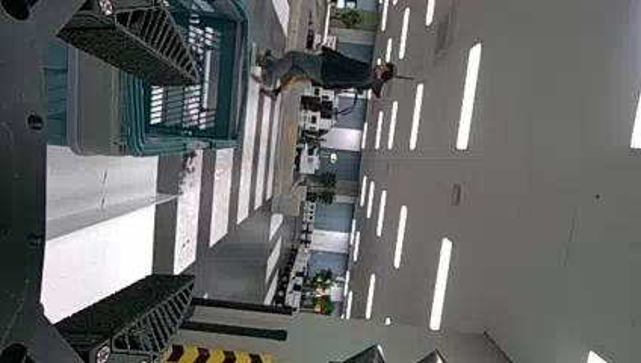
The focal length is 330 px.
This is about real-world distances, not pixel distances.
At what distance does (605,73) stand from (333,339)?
2675 mm

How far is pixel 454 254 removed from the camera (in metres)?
3.961

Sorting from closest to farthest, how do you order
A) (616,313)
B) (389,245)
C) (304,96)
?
(616,313) < (389,245) < (304,96)

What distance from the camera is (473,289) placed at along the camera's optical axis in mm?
3383

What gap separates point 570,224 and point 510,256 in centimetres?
75.0

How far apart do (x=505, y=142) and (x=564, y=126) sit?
76.7 cm

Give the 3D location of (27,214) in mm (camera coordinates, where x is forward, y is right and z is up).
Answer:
(145, -131, -15)

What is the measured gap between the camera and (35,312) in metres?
0.150

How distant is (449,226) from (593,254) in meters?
2.260

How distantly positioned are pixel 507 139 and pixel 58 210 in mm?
3437

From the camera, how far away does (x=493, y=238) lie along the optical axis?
312.5cm

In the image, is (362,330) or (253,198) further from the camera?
(253,198)

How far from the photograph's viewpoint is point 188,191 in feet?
8.294

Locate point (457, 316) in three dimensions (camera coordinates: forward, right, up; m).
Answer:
(3.672, 1.539, -1.545)

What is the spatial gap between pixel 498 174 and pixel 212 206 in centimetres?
277.3

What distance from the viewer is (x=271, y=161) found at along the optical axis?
19.905 feet

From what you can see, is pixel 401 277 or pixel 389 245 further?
pixel 389 245

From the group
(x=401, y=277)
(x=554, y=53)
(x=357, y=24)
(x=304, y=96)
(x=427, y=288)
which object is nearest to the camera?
(x=554, y=53)

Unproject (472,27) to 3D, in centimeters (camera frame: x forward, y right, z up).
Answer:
(421.5, 196.5, 197.2)

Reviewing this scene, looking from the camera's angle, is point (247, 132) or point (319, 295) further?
point (319, 295)

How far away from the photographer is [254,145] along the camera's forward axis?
4567 millimetres

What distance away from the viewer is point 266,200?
6.049 meters

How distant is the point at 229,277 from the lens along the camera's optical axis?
13.187 feet
